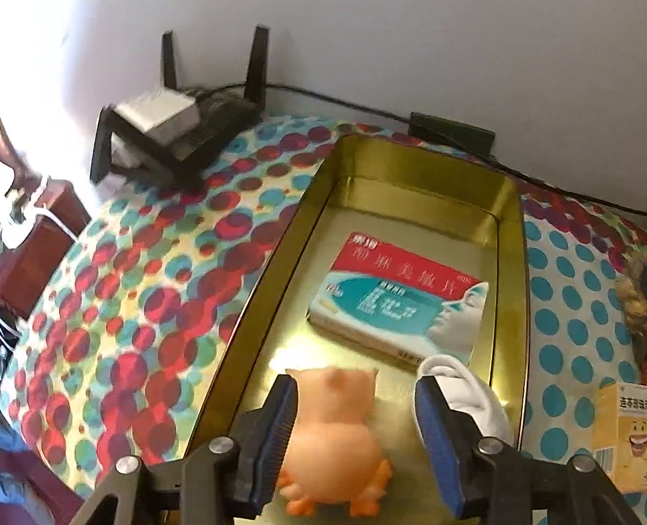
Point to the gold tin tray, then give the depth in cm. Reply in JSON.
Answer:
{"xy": [511, 246], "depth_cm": 21.2}

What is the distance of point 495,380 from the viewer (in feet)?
0.582

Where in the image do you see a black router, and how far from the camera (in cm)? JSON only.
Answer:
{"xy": [189, 136], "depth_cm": 30.1}

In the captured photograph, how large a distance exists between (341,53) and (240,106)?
0.128 metres

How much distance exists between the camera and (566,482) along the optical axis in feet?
0.165

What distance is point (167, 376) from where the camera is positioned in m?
0.198

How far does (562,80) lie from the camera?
23.1 centimetres

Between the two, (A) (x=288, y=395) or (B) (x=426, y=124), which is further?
(B) (x=426, y=124)

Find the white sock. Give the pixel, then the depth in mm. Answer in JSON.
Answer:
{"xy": [467, 391], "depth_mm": 147}

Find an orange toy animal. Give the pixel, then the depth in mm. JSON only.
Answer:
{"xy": [334, 439], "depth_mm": 133}

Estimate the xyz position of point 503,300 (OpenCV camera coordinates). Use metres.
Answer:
(0.128, 0.025, 0.207)

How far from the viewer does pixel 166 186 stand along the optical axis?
302 millimetres

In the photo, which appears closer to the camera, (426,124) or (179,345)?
(179,345)

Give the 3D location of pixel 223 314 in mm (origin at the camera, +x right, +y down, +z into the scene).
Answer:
(-72, 36, 225)

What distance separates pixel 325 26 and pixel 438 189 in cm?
21.9

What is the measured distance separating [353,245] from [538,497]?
189mm

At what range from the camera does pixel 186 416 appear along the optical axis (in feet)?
0.598

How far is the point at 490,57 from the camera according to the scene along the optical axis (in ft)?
0.830

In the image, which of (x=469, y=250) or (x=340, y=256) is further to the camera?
(x=469, y=250)

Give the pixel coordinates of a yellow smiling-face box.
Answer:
(624,433)

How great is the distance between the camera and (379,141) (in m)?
0.258

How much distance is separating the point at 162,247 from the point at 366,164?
0.193 metres
